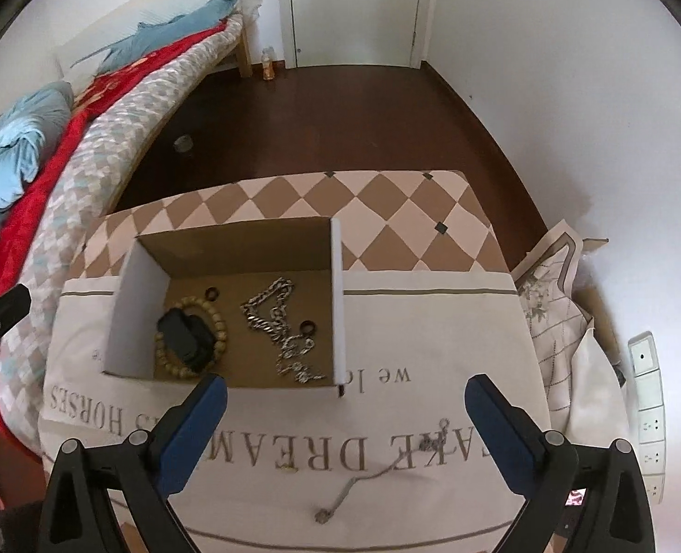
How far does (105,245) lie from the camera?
0.291m

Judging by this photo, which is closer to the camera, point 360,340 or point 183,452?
point 183,452

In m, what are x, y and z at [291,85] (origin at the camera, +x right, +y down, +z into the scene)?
(-0.295, -1.162, 1.437)

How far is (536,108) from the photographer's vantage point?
69.5 centimetres

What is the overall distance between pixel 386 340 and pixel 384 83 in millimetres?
1744

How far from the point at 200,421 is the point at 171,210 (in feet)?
1.031

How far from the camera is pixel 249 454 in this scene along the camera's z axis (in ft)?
0.609

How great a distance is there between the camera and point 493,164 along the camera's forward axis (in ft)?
3.455

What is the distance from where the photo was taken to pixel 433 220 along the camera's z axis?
29.8 cm

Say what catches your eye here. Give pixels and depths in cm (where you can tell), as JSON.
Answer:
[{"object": "box", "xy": [136, 276], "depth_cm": 20.3}, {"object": "thin necklace", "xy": [376, 478]}, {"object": "cushion", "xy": [560, 311], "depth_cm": 51.9}]

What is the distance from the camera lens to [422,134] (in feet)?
3.783

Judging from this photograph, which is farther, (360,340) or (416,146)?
(416,146)

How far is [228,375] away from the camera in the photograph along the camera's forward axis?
0.712 feet

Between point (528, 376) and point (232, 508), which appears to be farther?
point (528, 376)

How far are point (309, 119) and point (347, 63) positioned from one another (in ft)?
2.868

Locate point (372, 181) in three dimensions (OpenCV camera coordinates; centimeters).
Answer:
(3.7, -11.3, 32.5)

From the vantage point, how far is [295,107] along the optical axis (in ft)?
4.200

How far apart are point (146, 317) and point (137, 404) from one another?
0.084m
